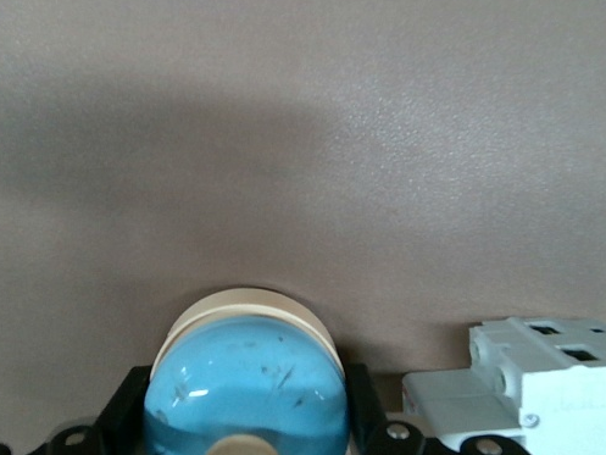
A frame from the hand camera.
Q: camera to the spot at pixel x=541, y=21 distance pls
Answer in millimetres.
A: 142 millimetres.
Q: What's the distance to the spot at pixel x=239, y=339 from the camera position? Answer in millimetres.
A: 123 millimetres.
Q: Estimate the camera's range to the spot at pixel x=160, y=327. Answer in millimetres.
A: 153 millimetres.
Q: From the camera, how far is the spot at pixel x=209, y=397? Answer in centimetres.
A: 11.6 centimetres.
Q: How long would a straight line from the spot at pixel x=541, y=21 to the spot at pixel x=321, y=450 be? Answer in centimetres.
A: 13.8 centimetres.
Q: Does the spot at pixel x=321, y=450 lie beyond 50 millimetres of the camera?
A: Yes.
